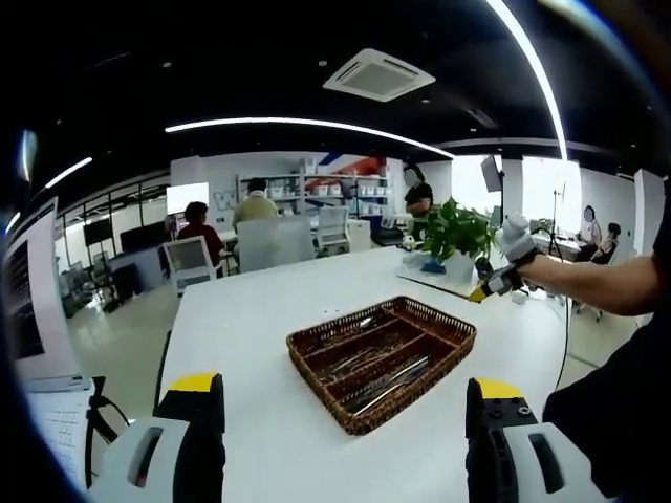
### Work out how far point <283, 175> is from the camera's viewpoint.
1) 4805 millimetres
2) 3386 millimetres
1

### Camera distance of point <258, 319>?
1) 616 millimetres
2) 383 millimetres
1

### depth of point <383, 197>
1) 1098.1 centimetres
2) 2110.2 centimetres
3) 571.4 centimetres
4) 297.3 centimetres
3

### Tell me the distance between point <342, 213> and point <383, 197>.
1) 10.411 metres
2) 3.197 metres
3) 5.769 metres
2

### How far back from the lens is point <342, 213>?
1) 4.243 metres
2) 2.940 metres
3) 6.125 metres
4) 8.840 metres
2

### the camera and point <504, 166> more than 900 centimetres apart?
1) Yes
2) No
2

